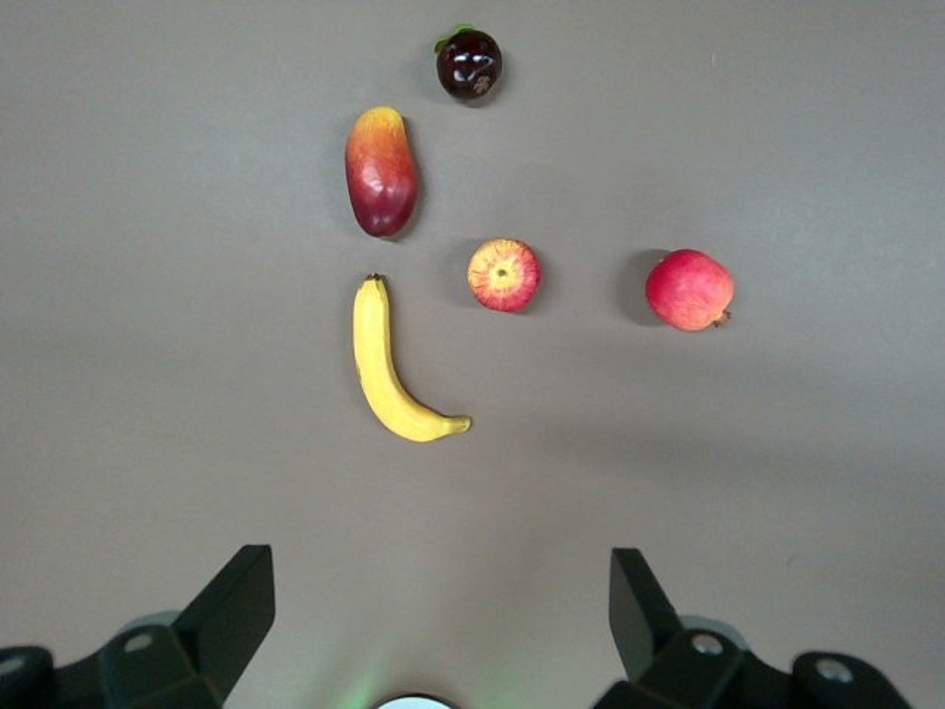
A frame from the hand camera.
Question: From the camera's view, the banana is on which side of the pinkish-red round fruit at (690, 288): left or right?
Answer: left

Question: If a bug swapped left and right in a detector, which object would it wrongly call the right one, the apple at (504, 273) or the pinkish-red round fruit at (690, 288)?
Answer: the apple

Question: To come at the banana from its side facing the gripper, should you approach it from its right or left, in the camera's view?
Answer: right

